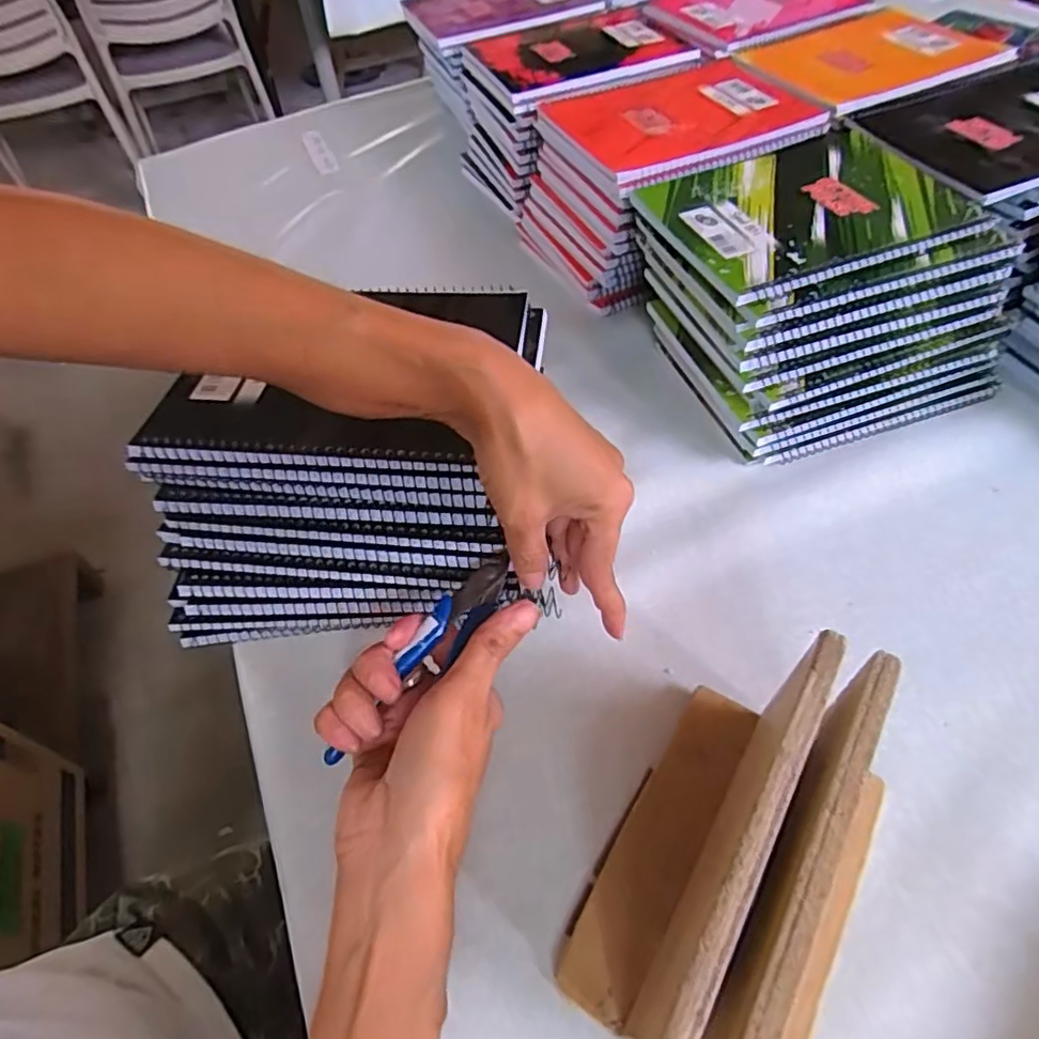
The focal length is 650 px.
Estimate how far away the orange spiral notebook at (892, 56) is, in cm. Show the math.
Edges: (736, 59), (1014, 50)
True size ≈ 26.0 cm
Size in pixels = √((1014 − 736)² + (59 − 50)²) = 278 px
Distance from the camera = focal length × true size ÷ size in pixels = 650 × 26.0 ÷ 278 = 60.8 cm
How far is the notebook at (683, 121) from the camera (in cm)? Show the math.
Edges: (568, 162), (810, 101)
True size ≈ 21.5 cm
Size in pixels = √((810 − 568)² + (162 − 101)²) = 250 px
Distance from the camera = focal length × true size ÷ size in pixels = 650 × 21.5 ÷ 250 = 55.9 cm
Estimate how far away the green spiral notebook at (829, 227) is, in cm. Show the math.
Edges: (632, 197), (983, 218)
True size ≈ 25.0 cm
Size in pixels = √((983 − 632)² + (218 − 197)²) = 352 px
Distance from the camera = focal length × true size ÷ size in pixels = 650 × 25.0 ÷ 352 = 46.2 cm
